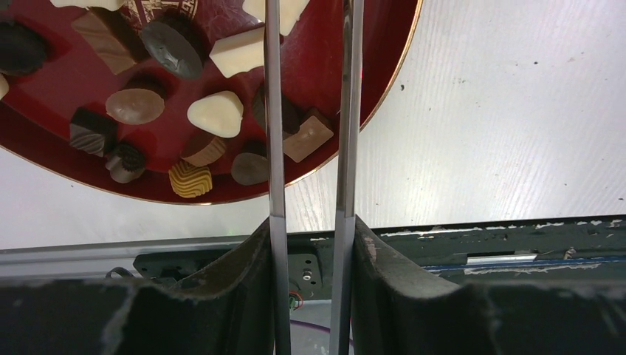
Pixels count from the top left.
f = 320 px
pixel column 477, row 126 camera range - 23.0 cm.
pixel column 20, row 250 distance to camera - 34.8 cm.
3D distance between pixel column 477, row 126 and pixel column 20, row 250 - 47.4 cm.
